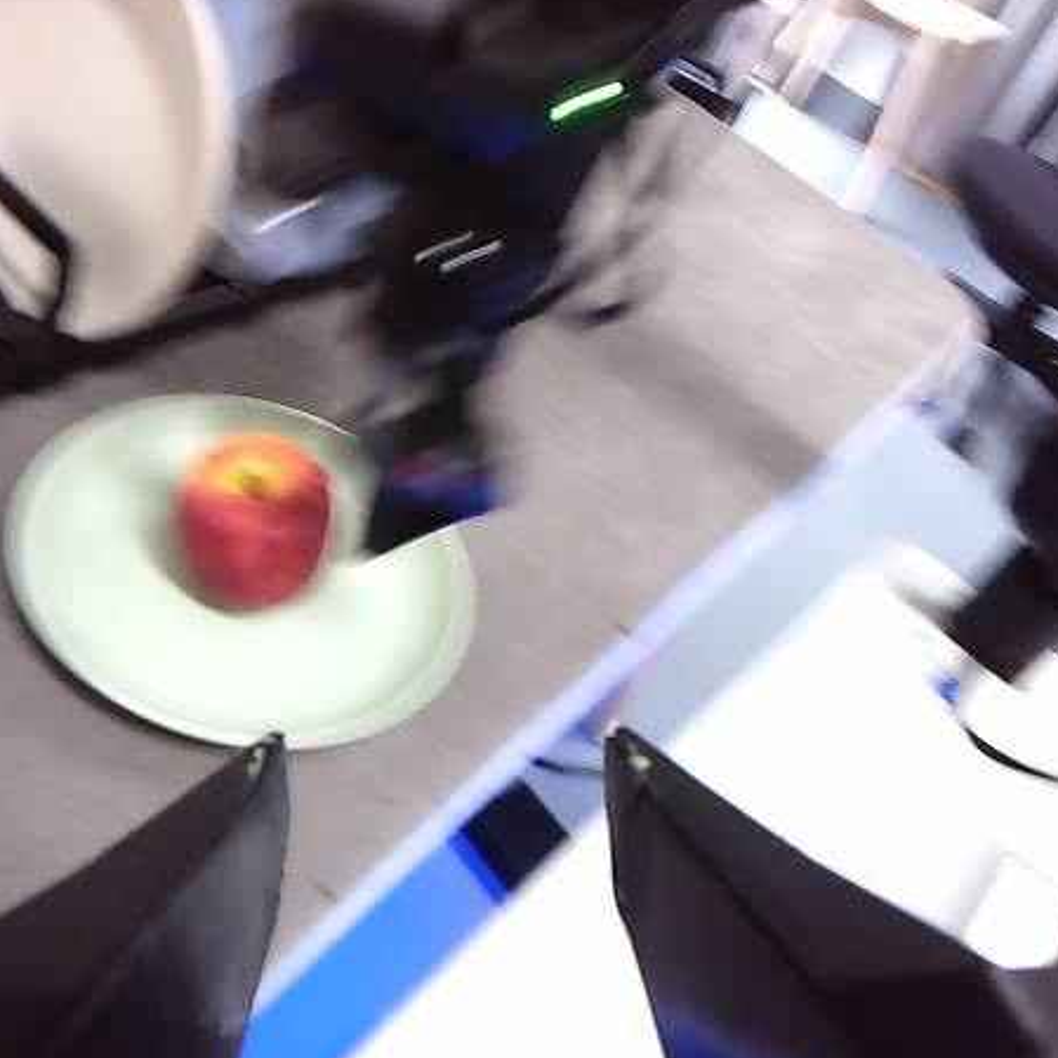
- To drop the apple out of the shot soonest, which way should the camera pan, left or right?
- Right
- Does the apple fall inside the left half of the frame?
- Yes
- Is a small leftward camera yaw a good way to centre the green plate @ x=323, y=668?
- Yes
